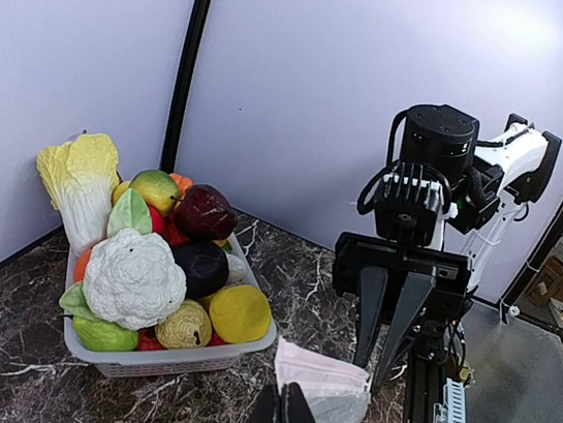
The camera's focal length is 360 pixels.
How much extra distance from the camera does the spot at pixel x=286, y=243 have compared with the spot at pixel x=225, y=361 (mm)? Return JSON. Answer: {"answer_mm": 373}
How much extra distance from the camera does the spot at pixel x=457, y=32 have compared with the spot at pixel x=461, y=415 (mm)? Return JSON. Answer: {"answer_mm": 139}
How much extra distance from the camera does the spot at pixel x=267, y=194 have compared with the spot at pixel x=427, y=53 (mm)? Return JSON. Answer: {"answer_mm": 259}
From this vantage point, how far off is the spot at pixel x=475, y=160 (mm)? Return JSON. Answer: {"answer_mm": 339}
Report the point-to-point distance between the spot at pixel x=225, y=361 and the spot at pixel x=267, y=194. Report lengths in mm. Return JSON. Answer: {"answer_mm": 546}
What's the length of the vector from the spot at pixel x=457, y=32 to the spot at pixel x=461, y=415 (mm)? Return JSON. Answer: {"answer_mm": 751}
